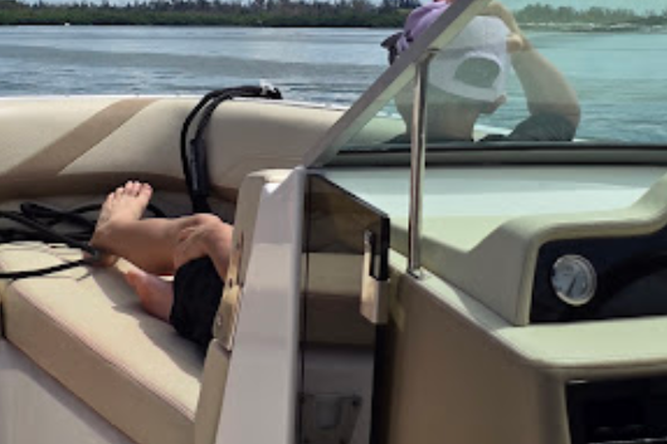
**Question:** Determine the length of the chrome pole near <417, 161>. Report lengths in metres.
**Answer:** 0.36 m or so.

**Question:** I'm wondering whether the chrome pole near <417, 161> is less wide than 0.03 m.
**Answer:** Yes.

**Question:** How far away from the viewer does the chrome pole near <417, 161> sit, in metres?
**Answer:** Maybe 2.84 m.

